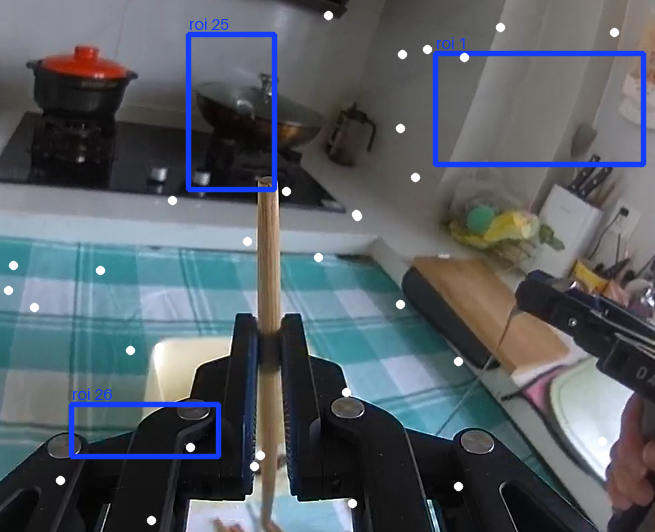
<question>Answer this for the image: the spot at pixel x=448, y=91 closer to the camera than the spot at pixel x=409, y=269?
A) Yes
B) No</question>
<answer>B) No</answer>
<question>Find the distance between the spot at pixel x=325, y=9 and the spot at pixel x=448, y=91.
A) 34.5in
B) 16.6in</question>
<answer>B) 16.6in</answer>
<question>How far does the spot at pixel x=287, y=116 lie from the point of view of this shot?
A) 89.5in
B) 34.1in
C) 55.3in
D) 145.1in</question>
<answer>B) 34.1in</answer>
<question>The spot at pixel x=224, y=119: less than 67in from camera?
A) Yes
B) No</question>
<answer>A) Yes</answer>
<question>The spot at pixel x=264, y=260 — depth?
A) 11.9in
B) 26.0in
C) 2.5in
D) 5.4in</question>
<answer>D) 5.4in</answer>
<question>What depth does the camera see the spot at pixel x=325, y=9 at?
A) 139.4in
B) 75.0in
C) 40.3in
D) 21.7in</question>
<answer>C) 40.3in</answer>
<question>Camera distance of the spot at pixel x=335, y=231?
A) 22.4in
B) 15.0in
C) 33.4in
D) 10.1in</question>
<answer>C) 33.4in</answer>
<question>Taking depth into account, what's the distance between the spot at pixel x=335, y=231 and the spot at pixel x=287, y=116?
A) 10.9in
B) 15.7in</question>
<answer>A) 10.9in</answer>
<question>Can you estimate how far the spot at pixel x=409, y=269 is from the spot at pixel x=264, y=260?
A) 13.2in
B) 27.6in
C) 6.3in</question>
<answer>B) 27.6in</answer>
